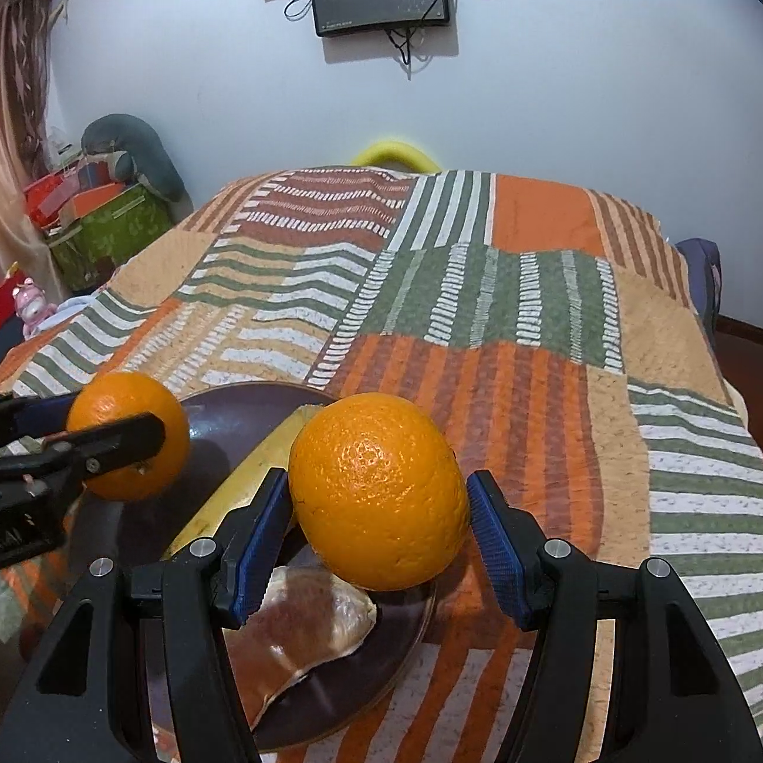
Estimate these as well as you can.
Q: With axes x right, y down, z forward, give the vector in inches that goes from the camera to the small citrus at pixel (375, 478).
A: [0.0, 0.9, 3.7]
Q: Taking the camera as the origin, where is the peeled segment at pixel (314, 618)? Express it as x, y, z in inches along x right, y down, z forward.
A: [-0.9, 3.4, 4.6]
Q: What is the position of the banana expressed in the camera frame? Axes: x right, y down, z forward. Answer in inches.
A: [-2.2, 1.6, 5.4]
